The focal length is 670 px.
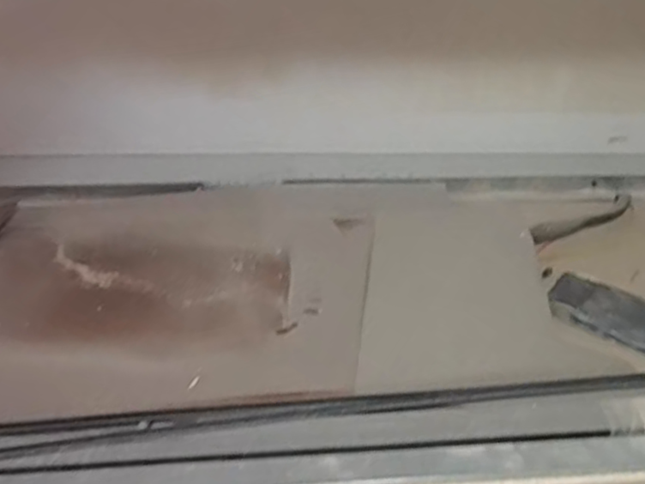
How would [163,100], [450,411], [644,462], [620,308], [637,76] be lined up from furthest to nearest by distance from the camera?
[163,100], [637,76], [620,308], [450,411], [644,462]

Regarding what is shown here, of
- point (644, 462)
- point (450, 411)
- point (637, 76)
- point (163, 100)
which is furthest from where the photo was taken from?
point (163, 100)

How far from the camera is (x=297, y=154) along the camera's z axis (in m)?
0.856

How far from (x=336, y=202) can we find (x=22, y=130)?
35.5 cm

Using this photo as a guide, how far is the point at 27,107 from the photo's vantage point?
0.799 m

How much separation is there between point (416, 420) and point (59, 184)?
568 mm

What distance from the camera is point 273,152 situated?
0.855 meters

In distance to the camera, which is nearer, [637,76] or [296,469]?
[296,469]

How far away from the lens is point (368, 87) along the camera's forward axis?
804 mm

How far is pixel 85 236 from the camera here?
2.594 feet

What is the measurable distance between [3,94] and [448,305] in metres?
0.523

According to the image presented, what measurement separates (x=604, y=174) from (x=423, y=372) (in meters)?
0.426

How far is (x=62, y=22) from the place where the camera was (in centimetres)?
72.3

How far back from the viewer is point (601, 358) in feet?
1.940

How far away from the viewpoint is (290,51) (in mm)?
777

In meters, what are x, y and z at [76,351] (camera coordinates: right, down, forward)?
(-0.202, 0.091, 0.635)

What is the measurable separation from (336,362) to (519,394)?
0.160 meters

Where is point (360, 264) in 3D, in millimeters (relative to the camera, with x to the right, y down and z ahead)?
(42, 22, 686)

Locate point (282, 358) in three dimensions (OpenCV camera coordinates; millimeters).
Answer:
(-29, 99, 603)

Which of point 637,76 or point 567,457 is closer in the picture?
point 567,457

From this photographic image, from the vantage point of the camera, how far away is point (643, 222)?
30.60 inches

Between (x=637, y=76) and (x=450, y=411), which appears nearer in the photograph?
(x=450, y=411)

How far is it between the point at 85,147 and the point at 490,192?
49.1 cm
